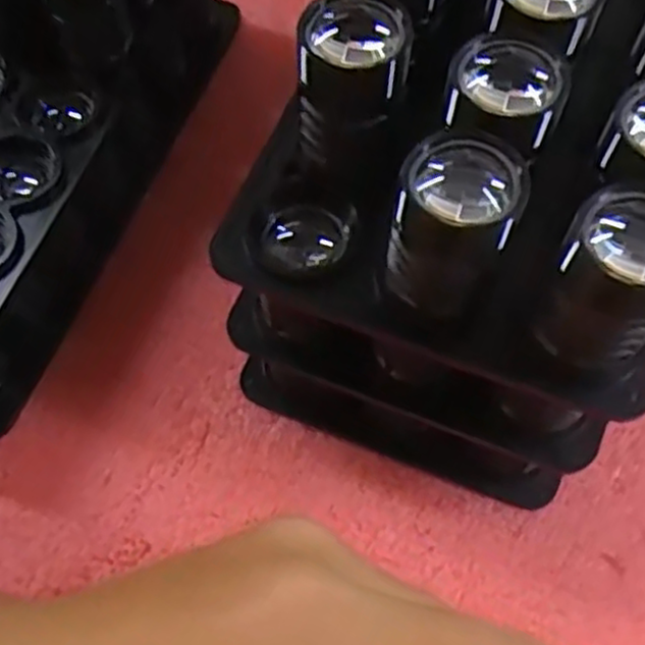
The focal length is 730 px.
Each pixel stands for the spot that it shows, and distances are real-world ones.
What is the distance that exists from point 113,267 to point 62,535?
0.09m

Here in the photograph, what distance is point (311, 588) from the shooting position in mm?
120

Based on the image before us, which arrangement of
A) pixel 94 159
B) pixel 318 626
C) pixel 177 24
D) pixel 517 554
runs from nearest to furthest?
1. pixel 318 626
2. pixel 517 554
3. pixel 94 159
4. pixel 177 24

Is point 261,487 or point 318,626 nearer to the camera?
point 318,626

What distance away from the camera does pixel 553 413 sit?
17.9cm

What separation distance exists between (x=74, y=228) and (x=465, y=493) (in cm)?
14.2

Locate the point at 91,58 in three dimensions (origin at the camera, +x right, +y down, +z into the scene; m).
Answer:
(-0.071, -0.079, 0.232)

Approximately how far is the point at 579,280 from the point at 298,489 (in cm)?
10.7

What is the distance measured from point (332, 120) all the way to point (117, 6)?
0.10 meters

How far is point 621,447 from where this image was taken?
218mm

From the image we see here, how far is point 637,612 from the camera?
19.4 cm

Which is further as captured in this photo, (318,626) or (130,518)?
(130,518)

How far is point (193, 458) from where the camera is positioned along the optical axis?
8.46 inches

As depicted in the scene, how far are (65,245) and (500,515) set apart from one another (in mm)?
152

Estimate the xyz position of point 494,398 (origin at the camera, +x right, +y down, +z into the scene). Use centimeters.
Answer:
(4.2, 2.0, 18.1)

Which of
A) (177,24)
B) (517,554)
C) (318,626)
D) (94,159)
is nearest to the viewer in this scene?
(318,626)

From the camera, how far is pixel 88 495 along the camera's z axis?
0.684 ft

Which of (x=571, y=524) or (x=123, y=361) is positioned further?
(x=123, y=361)

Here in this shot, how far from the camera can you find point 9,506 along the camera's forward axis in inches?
8.16

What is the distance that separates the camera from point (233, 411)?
0.22 meters

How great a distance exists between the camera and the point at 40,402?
223 millimetres

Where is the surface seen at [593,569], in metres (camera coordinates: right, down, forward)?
(0.076, 0.070, 0.200)

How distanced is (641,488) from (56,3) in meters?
0.22
